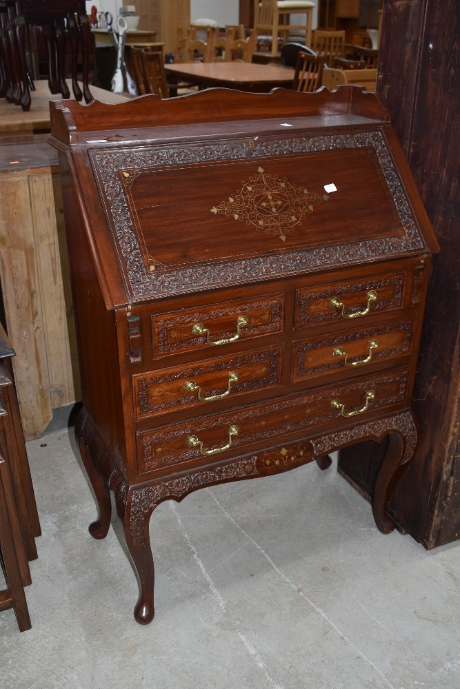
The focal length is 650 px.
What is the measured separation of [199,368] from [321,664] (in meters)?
0.88

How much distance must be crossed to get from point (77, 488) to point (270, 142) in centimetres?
148

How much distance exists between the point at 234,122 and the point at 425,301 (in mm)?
764

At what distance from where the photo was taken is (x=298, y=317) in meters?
1.70

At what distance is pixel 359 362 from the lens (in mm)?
1850

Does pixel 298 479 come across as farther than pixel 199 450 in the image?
Yes

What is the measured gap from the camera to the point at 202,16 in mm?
10828

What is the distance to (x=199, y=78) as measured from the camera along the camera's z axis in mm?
5910

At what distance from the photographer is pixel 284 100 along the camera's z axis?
6.40 ft

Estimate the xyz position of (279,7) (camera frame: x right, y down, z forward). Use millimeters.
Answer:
(691, -4689, 9023)

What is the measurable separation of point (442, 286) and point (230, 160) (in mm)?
743

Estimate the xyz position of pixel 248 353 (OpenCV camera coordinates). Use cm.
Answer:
(5, 2, 167)

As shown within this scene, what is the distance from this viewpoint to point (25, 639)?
1831mm

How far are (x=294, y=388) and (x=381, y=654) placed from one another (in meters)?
0.77

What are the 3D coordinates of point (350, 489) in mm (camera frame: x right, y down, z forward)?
(458, 551, 2461)

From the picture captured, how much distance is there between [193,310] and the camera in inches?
60.9

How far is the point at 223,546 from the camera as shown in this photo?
2174 millimetres

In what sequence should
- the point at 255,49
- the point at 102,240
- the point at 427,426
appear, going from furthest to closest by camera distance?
1. the point at 255,49
2. the point at 427,426
3. the point at 102,240

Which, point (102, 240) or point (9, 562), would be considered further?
point (9, 562)

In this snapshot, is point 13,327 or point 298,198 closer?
point 298,198

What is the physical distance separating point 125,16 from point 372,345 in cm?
829

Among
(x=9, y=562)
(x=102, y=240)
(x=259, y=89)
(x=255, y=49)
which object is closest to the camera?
(x=102, y=240)

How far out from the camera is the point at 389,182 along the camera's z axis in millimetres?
1827
